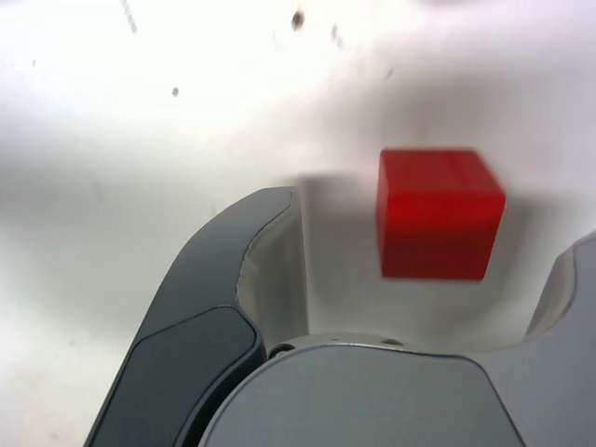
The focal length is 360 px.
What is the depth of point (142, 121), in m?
0.166
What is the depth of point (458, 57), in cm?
13.6
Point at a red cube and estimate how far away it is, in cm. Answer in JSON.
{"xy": [440, 197], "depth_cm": 12.5}
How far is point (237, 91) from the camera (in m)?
0.153
